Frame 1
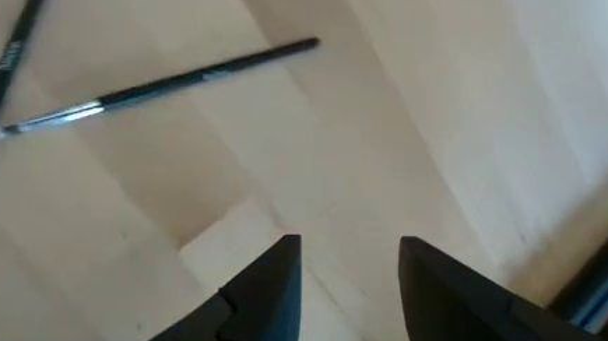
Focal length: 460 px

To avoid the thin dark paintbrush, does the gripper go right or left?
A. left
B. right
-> B
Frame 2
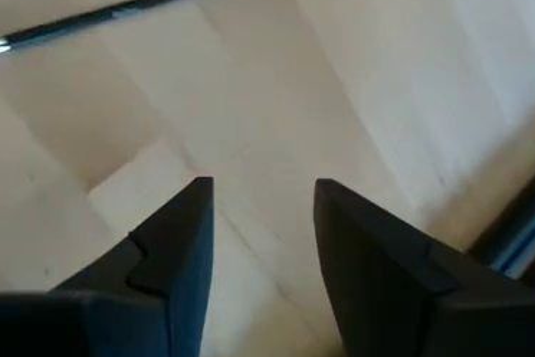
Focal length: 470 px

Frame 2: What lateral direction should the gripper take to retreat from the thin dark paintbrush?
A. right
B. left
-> A
